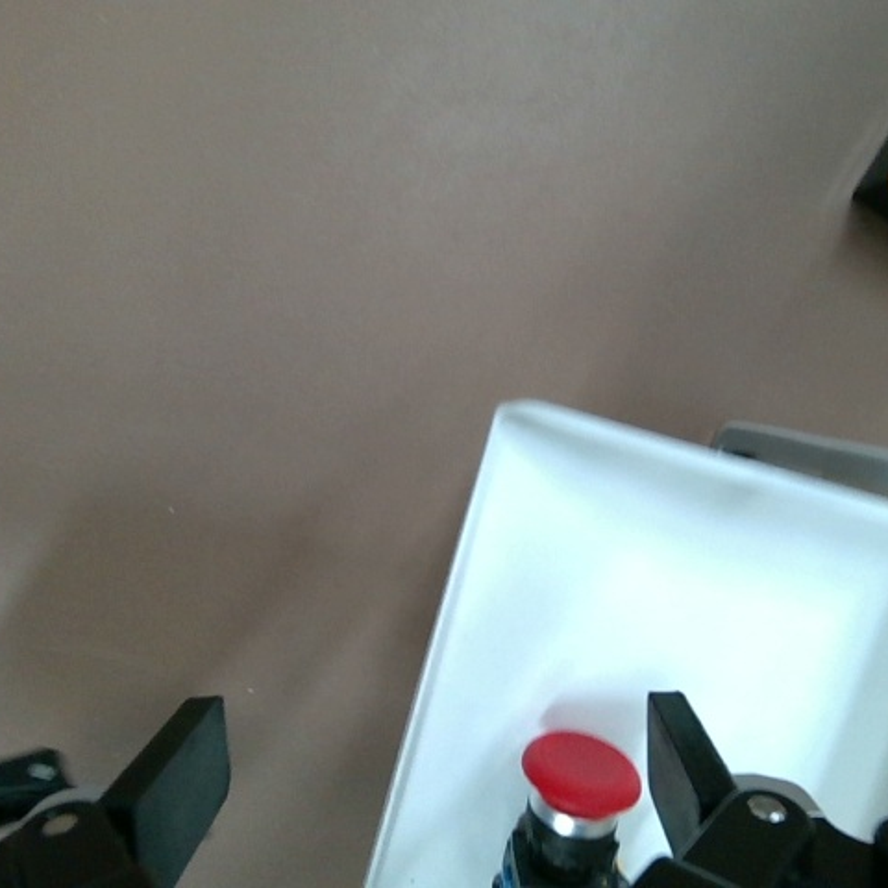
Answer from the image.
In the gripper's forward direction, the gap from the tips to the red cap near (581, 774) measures 56 millimetres.
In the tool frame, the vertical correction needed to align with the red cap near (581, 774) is 51 millimetres down.
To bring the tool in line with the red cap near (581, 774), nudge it right.
